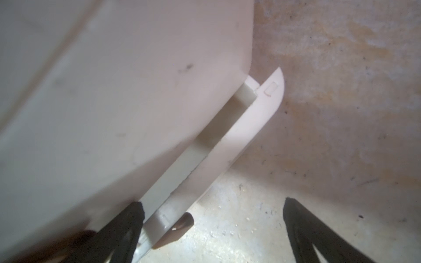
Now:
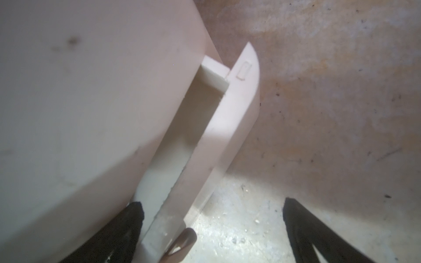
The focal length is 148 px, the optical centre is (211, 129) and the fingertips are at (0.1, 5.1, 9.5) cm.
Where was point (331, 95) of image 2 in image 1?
[331, 122]
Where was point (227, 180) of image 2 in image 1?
[227, 177]
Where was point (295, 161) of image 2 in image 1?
[290, 172]
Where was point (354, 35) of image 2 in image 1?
[358, 77]
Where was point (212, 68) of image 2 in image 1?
[247, 82]
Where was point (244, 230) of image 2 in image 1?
[234, 225]
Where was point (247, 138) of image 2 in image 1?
[252, 144]
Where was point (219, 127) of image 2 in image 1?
[242, 130]
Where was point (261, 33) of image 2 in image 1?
[282, 55]
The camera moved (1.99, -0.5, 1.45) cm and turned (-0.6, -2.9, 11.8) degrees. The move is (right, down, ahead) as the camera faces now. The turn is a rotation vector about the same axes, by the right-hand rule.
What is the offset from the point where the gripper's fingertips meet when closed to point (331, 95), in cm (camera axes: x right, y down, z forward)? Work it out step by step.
Same point in image 1: (331, 122)
Lens distortion: small
Without the rotation = (331, 122) rotated by (0.6, 2.9, -11.8) degrees = (340, 94)
Disparity in x = 340 - 331 = 9 px, too small to triangulate
Estimated depth ~ 12.7 cm
Right of the camera ~ 10.4 cm
Down from the camera ~ -2.8 cm
From the fingertips = (right, down, depth) - fingertips = (10.4, -2.8, 12.7) - (0.1, 5.1, 9.5) = (10.3, -7.9, 3.2) cm
Would the fingertips close on that exact spot? no
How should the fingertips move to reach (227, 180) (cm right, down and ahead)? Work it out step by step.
Same point in image 1: (227, 177)
Lens distortion: small
Without the rotation = (227, 177) rotated by (0.6, 2.9, -11.8) degrees = (244, 171)
Disparity in x = 244 - 227 = 17 px
Pixels from centre = 244 - 211 = 33 px
Depth = (focal length * move right - pixels from centre * move ahead) / disparity = (148 * 1.99 - 33 * 1.45) / 17 = (294.52 - 47.85) / 17 = 246.67 / 17 = 14.5 cm
Right of the camera ~ 1.5 cm
Down from the camera ~ 4.6 cm
From the fingertips = (right, down, depth) - fingertips = (1.5, 4.6, 14.5) - (0.1, 5.1, 9.5) = (1.4, -0.5, 5.0) cm
Would the fingertips close on that exact spot? no
